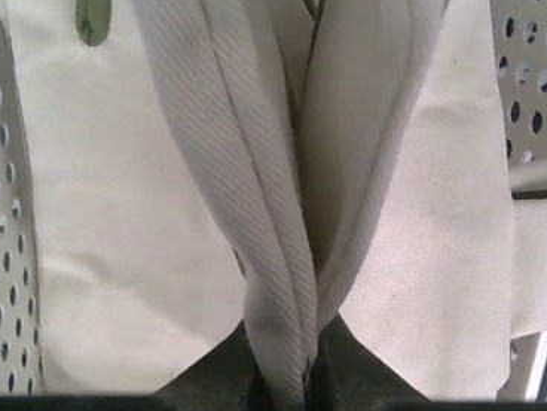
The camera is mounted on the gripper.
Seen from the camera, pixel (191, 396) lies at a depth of 7.9 centimetres.
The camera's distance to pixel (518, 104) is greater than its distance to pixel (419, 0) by 14.5 centimetres.
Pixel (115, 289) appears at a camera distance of 24.9 centimetres.
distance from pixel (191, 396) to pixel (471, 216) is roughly 13.8 centimetres
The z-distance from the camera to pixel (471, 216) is 19.1 centimetres.
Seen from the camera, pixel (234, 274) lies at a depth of 25.1 centimetres.
